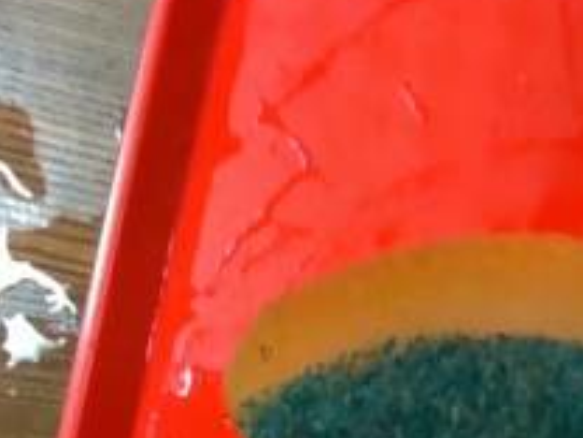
The distance from the camera to the point at (23, 425) comes out to 24.3 centimeters.
From where the picture was taken, the point at (556, 54) is about 24.5 centimeters away.
The estimated depth of the point at (177, 248) from the camera is 24.4 centimeters.
From where the picture was taken, the point at (374, 237) is about 24.1 centimeters away.
The estimated distance from the point at (23, 425) to the point at (177, 248) is 5.7 centimeters.
The distance from the camera to the point at (225, 150) comes out to 24.7 centimeters.
